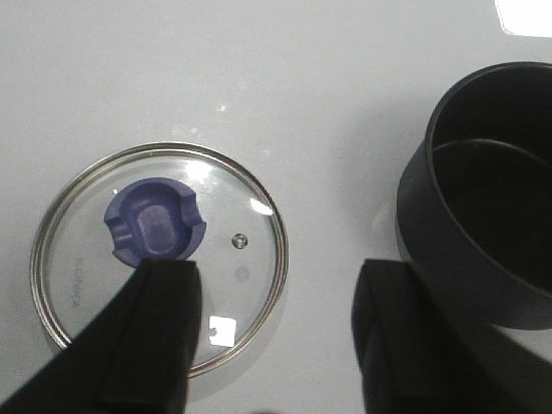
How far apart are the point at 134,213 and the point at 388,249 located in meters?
0.183

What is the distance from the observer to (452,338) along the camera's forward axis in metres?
0.084

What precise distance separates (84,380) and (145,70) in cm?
38.0

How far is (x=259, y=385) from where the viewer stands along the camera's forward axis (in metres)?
0.320

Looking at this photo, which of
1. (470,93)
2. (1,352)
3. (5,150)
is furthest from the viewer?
(5,150)

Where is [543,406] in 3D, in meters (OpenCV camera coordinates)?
(0.035, 0.026, 0.066)

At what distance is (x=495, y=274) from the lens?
0.271 meters

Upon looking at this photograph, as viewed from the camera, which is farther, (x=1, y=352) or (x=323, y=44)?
(x=323, y=44)

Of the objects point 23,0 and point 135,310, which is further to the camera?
point 23,0

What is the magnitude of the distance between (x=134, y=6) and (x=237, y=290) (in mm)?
282

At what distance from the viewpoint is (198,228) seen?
298mm

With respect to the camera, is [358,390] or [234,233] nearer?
[358,390]

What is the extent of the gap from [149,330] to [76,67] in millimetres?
382

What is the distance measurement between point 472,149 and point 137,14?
317 mm

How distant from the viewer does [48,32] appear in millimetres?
424

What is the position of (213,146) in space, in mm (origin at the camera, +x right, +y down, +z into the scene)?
(-50, -48, 391)

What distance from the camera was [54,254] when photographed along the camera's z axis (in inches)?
13.54

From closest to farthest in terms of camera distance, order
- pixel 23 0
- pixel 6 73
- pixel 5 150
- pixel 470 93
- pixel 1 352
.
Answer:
pixel 1 352, pixel 470 93, pixel 5 150, pixel 6 73, pixel 23 0

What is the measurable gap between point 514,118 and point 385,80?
0.370 feet

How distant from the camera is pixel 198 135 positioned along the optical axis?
0.394 m

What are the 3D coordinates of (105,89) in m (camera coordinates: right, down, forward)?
(-0.142, -0.098, 0.405)

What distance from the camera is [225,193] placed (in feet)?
1.225

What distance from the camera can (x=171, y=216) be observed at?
307 millimetres
